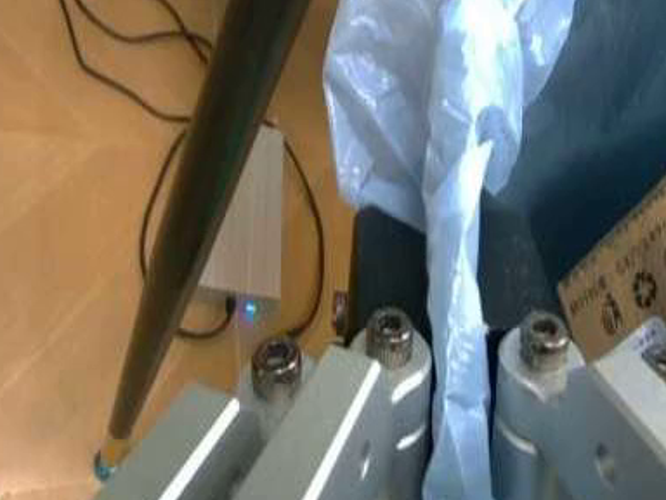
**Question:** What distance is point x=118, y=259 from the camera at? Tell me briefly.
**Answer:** 0.893 metres.

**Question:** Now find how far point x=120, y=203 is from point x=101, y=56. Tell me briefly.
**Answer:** Estimated: 0.225 metres.

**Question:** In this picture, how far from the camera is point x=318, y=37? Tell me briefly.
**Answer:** Maybe 1.217 metres.

